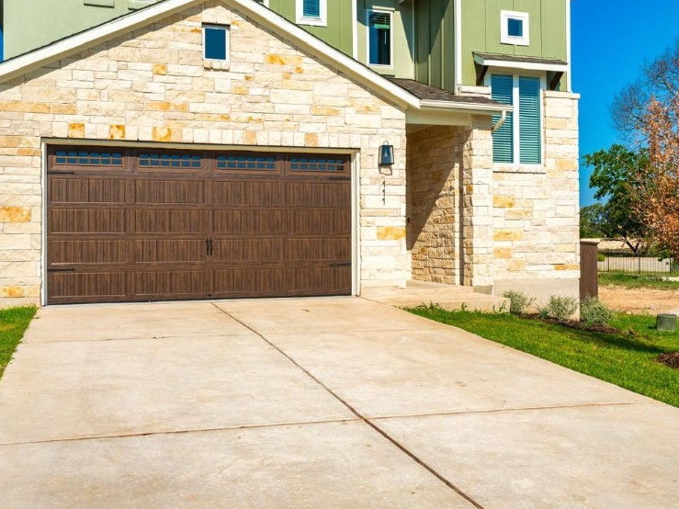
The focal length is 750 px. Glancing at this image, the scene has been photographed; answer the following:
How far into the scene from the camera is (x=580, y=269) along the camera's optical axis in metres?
17.5

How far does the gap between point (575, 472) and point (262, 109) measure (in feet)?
32.1

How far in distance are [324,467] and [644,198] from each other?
652 centimetres

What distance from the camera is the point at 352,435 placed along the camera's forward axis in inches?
207

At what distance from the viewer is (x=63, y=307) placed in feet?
39.9

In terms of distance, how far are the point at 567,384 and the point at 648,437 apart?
166cm

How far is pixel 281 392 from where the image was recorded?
645cm

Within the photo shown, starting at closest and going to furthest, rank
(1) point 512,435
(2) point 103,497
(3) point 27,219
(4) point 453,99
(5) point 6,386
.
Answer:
(2) point 103,497
(1) point 512,435
(5) point 6,386
(3) point 27,219
(4) point 453,99

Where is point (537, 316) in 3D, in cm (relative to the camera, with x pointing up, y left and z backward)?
(-116, -371, -1407)

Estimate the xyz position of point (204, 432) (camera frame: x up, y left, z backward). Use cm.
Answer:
(-123, 94, -533)

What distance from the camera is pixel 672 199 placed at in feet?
29.0

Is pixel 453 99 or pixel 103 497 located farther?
pixel 453 99

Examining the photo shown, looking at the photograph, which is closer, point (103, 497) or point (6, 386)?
point (103, 497)

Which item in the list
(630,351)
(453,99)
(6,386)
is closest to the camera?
(6,386)

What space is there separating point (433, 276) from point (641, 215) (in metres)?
7.49

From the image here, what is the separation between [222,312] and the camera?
11.4m

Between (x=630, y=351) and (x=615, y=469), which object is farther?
(x=630, y=351)

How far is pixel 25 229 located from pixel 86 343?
394 cm

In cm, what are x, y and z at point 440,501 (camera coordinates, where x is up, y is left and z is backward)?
(-132, -54, -408)

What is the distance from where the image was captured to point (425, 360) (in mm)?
7933

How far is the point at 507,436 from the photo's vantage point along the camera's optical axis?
525 centimetres

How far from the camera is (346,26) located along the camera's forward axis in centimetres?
1728

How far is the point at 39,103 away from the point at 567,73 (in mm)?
11877
